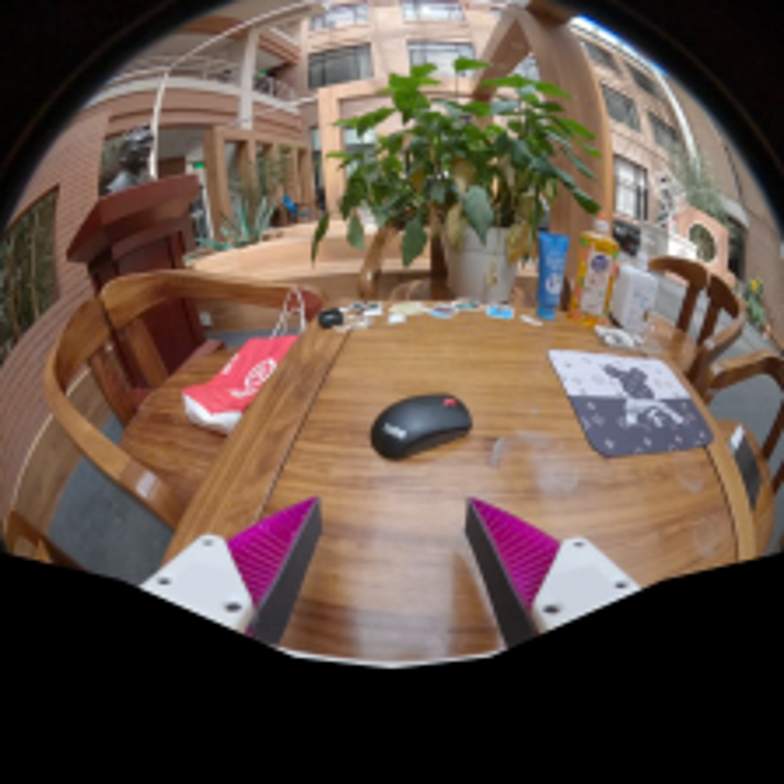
Question: If pixel size alone were used to judge real size, would that method overestimate or underestimate the black mouse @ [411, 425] relative to the potted plant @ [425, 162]?
Answer: Overestimate

Question: If the image were flipped top to bottom before planning, on which side, right or left, would the yellow bottle @ [596, 250] appear?
Answer: Right

Question: If the robot shifts sideways to the camera's right, does it go toward or away from the blue tube?
Answer: Toward

Question: If you read the photo like a line of Hebrew text, does the blue tube come after or before the middle?
Answer: Before

Question: Suppose the gripper picks items starting from the bottom of the frame and working up. Which of the black mouse or the potted plant does it pick second?
Answer: The potted plant

Question: If a sheet slid horizontally across the camera's lens and covered the potted plant before the yellow bottle @ [596, 250], which side did it come in from, left or right?
Answer: Left

